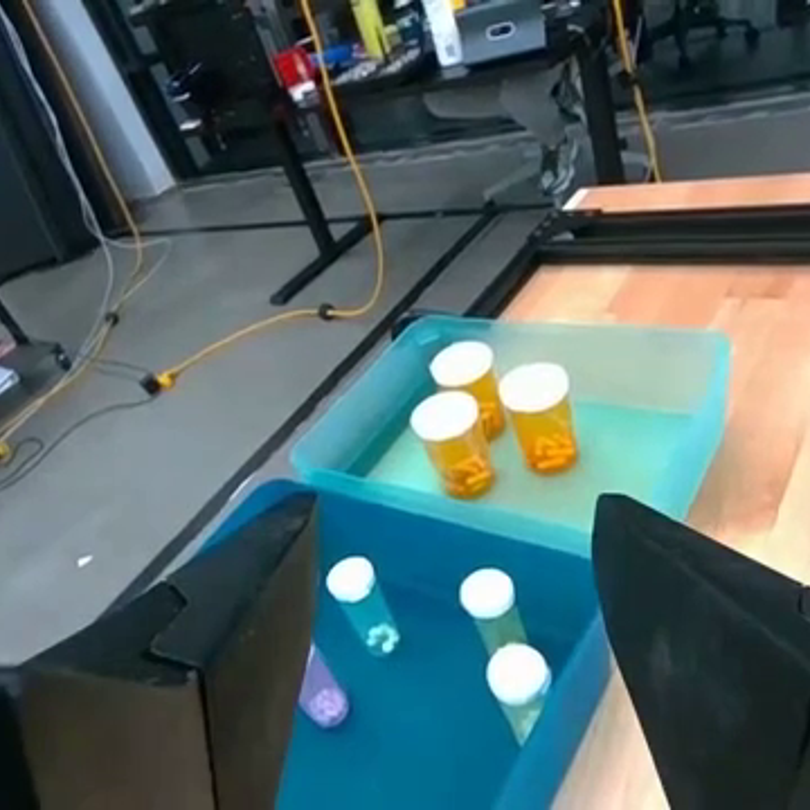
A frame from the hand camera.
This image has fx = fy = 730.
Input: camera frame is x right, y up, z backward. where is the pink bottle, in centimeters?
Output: (-3.8, -15.8, -40.1)
